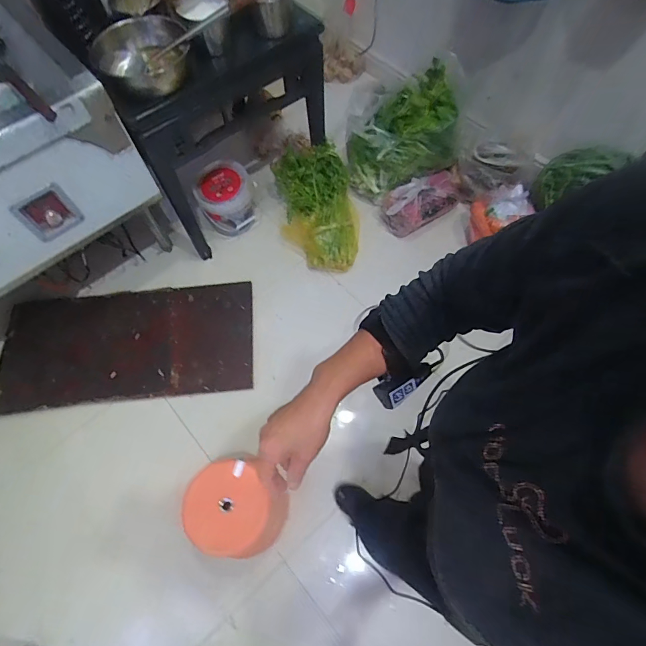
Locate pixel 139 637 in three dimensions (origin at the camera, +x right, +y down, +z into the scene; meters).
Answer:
(-0.552, 0.944, 1.186)

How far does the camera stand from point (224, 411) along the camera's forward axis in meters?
1.491

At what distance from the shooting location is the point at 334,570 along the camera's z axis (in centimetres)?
126.9

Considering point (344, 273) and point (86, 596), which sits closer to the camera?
point (86, 596)

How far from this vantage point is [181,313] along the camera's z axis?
5.375 feet

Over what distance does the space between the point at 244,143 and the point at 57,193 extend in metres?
1.073

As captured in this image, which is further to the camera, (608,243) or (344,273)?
(344,273)

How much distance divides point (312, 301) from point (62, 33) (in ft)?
3.783

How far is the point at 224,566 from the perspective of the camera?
124.8 centimetres

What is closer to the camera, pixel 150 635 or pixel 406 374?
pixel 406 374

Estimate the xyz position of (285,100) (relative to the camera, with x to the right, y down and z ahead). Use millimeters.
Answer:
(-144, -863, 1530)

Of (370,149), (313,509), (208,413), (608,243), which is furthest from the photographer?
(370,149)

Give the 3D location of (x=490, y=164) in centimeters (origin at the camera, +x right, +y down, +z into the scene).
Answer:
(65.7, -62.0, 154.6)

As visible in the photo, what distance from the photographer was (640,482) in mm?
198

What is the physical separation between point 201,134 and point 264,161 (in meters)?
0.696

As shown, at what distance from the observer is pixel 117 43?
114.9 cm

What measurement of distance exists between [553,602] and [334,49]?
2.658 metres

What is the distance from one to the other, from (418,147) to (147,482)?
178.4cm

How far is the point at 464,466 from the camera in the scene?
31.3 centimetres

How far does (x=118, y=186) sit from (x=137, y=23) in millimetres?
465

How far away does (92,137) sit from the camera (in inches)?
43.47

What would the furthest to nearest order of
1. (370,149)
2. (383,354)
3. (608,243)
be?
(370,149)
(383,354)
(608,243)

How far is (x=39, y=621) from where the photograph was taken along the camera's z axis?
4.059 feet
